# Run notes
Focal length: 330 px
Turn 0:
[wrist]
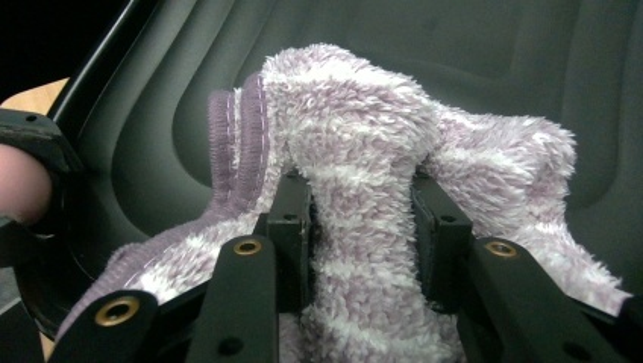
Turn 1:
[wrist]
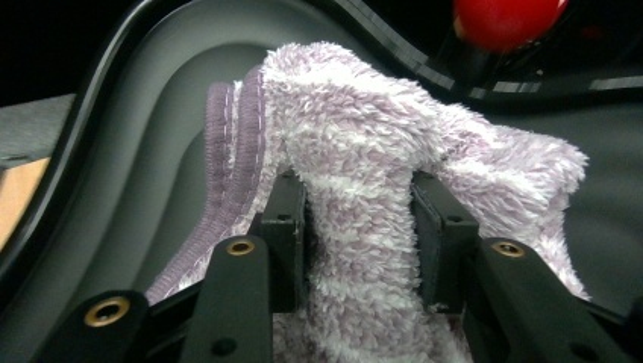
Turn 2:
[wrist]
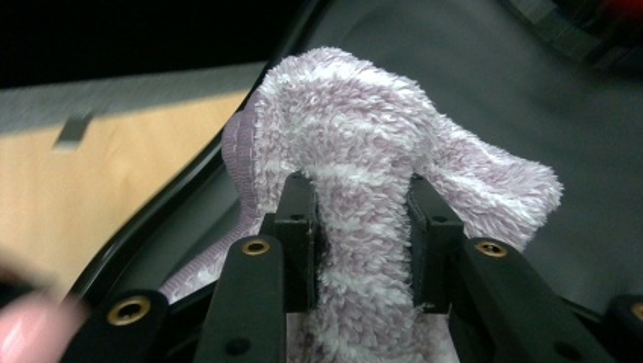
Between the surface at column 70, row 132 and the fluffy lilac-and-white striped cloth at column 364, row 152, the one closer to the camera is the fluffy lilac-and-white striped cloth at column 364, row 152.
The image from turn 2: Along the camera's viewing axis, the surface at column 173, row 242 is 6.0in out.
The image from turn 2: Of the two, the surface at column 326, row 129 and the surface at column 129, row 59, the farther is the surface at column 129, row 59.
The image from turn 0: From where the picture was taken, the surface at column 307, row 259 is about 3.4in away.
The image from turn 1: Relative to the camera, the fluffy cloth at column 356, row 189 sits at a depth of 3.6in.
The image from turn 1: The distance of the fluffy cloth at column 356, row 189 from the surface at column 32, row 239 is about 4.8in.
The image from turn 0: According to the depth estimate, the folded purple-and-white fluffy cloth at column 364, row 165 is 3.8in from the camera.
